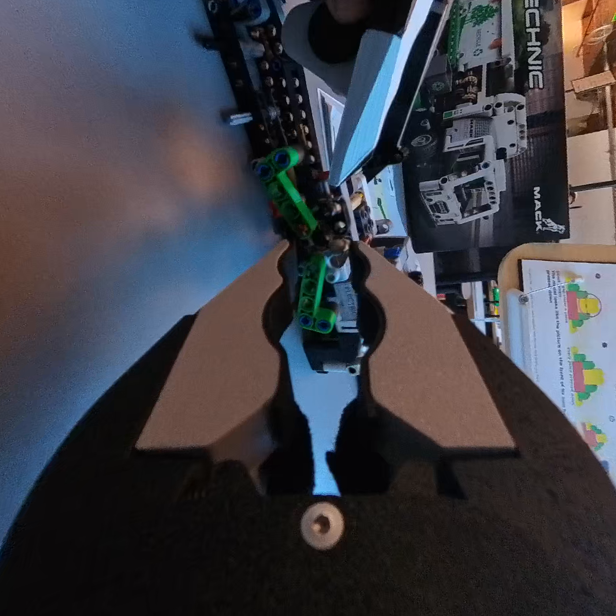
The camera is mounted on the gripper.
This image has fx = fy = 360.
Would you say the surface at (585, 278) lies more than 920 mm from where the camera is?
No
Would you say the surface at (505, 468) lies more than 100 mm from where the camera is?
No
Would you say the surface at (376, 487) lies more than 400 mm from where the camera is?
No
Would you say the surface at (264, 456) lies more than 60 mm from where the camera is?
Yes
